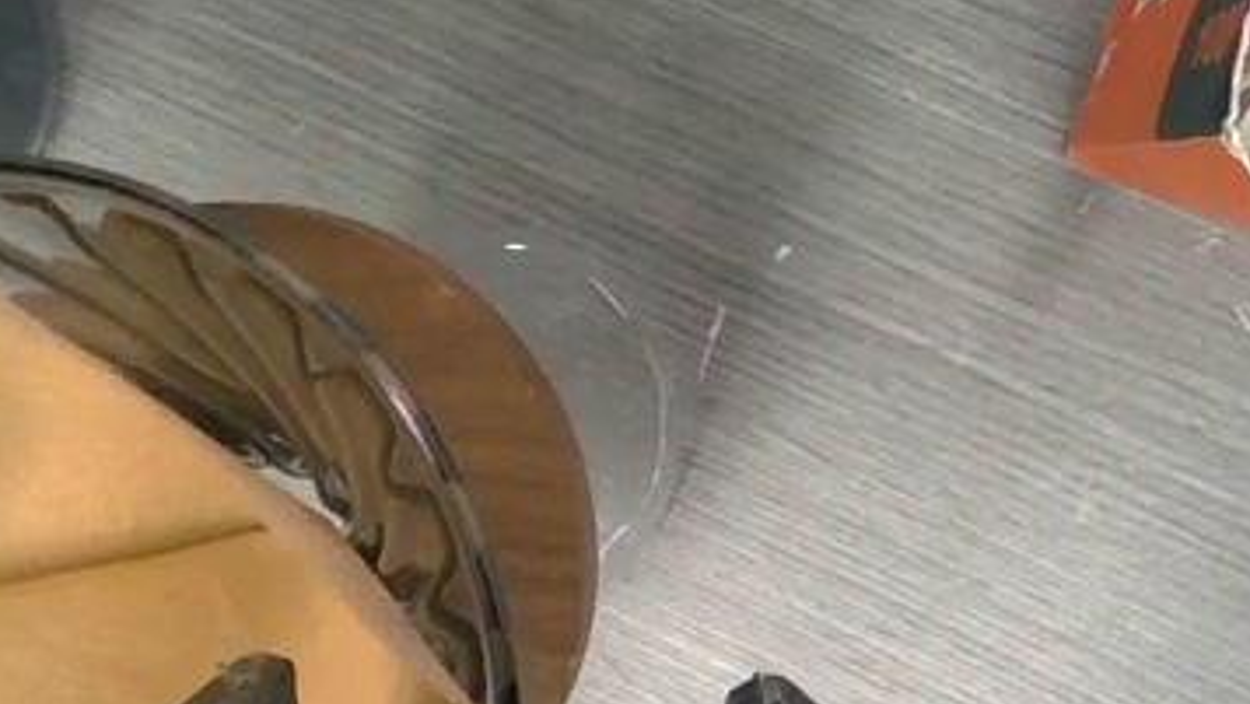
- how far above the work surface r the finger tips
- The tool tip's height over the work surface is 19.9cm.
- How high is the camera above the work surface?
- The lens's height over the work surface is 33.7cm.
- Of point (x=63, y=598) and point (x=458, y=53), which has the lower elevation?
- Of point (x=63, y=598) and point (x=458, y=53), point (x=458, y=53) is lower.
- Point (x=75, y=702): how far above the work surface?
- Relative to the work surface, the height of point (x=75, y=702) is 18.9cm.
